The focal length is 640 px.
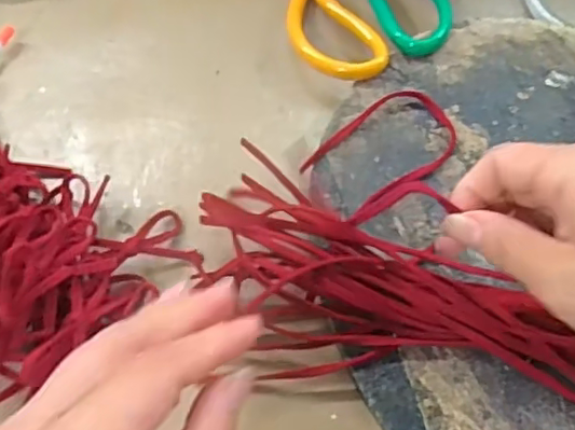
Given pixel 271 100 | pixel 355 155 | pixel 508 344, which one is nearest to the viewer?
pixel 508 344

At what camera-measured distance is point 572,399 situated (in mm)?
316

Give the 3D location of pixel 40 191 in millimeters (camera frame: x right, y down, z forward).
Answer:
(-144, -13, 390)

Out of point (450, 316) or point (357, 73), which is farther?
point (357, 73)

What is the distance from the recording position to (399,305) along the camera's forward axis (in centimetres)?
32.9

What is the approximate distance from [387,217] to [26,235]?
19.4 cm

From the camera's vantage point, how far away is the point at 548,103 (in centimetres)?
39.7

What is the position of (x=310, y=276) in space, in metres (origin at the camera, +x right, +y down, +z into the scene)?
(0.012, 0.031, 0.324)

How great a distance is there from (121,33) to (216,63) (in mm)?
68

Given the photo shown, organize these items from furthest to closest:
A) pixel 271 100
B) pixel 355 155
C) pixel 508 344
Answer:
pixel 271 100 > pixel 355 155 > pixel 508 344

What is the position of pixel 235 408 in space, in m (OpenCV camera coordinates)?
(-0.017, 0.064, 0.211)

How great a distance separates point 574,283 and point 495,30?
0.24 m

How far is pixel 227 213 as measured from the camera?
13.77 inches

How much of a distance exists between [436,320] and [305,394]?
7.9cm

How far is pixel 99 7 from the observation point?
45.9cm

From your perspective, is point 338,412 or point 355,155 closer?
point 338,412

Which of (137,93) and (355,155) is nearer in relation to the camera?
(355,155)

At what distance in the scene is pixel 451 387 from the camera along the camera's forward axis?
0.32m

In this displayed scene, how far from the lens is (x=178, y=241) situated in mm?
385

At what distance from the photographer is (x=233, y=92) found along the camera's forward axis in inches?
16.75

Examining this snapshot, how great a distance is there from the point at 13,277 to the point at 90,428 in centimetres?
16.4

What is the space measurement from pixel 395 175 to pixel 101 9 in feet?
0.78

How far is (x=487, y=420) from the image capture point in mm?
314
